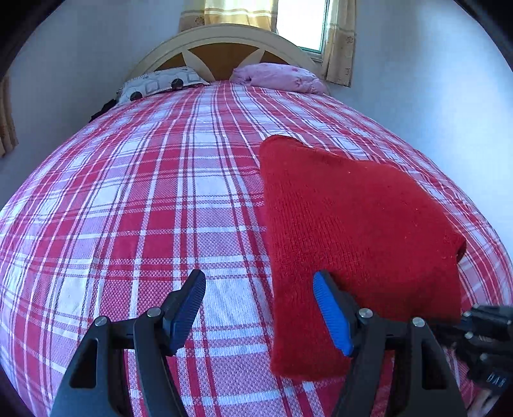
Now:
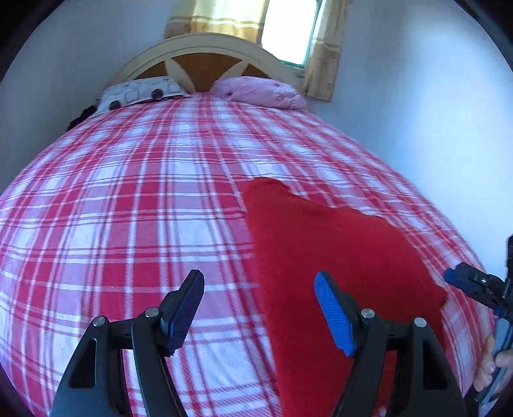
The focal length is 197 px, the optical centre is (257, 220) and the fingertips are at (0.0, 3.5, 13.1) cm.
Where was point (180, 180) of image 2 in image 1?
[200, 146]
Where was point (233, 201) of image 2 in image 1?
[250, 161]
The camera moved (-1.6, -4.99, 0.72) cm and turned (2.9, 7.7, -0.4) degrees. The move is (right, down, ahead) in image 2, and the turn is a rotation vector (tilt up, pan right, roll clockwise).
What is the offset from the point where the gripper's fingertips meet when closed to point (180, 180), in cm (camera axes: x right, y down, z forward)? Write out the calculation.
Same point in image 1: (200, 146)
Lens distortion: too large to triangulate
Estimated depth ~ 31.7 cm
Right of the camera ~ -13.2 cm
Down from the camera ~ -6.9 cm
Offset = (right, down, depth) - fingertips = (-13.2, -6.9, 31.7) - (0.0, 3.5, 13.1) = (-13.2, -10.4, 18.6) cm
Between the fingers? no
